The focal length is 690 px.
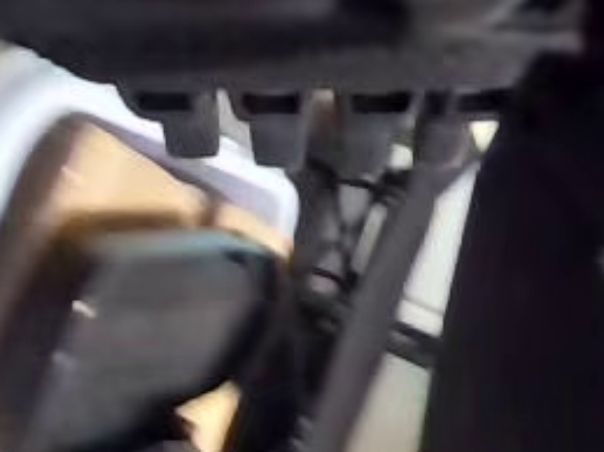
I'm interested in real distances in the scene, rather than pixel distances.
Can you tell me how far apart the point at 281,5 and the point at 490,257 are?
0.026 metres

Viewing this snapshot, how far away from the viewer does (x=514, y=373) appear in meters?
0.053

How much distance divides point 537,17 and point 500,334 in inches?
0.98

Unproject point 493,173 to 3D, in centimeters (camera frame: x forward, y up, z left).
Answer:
(5.8, 0.4, -1.6)

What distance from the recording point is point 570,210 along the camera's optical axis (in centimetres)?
5.0

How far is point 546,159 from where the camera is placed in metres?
0.052

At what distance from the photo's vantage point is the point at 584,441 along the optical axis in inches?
1.85

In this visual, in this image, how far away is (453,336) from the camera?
6.1 cm

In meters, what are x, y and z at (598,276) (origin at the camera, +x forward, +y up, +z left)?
(0.047, -0.004, -0.021)

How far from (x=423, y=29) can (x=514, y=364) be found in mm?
27

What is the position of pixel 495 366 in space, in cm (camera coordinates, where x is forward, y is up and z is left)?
(5.5, -1.1, -1.6)

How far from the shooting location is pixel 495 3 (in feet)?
0.166

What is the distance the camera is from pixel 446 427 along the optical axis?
59 mm

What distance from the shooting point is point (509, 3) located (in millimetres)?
51

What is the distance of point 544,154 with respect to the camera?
5.2cm
